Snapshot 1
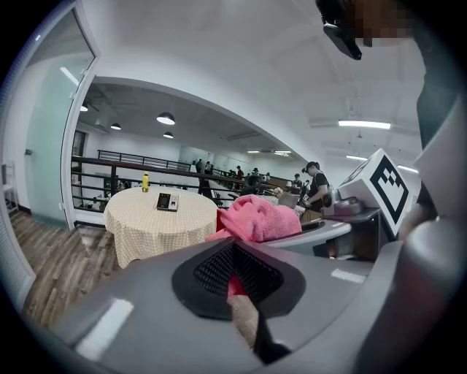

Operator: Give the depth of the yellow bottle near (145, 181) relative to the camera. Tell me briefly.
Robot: Roughly 105 cm.
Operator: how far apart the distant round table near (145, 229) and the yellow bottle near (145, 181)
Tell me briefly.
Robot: About 78 cm, straight-line.
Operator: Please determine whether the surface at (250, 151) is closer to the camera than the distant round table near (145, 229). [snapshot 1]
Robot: no
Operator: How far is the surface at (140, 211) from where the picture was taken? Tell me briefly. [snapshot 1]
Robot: 69 cm, roughly.
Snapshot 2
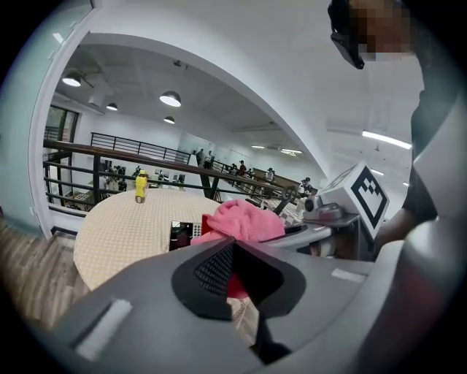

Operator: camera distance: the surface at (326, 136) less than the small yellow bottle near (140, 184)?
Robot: no
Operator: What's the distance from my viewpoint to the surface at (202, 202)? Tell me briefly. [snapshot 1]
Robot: Roughly 126 cm.
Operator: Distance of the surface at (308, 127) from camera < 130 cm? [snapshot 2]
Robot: no
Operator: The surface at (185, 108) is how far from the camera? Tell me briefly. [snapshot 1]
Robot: 438 cm.
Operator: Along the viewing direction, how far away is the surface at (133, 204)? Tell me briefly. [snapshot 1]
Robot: Somewhere near 74 cm.
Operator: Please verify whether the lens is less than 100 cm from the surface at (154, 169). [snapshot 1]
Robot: no
